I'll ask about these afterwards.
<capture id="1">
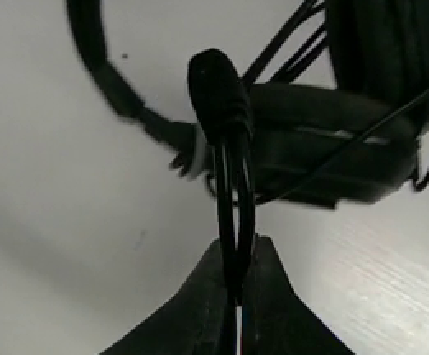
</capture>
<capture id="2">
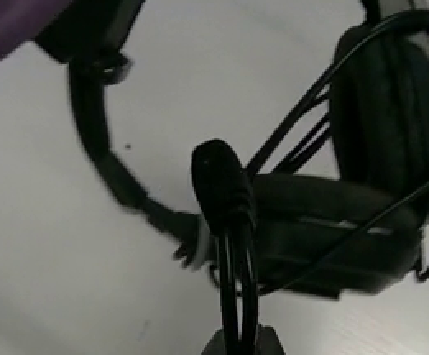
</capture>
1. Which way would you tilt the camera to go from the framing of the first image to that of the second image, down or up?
up
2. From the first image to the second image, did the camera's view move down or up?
up
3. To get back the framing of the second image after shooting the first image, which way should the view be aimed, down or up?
up
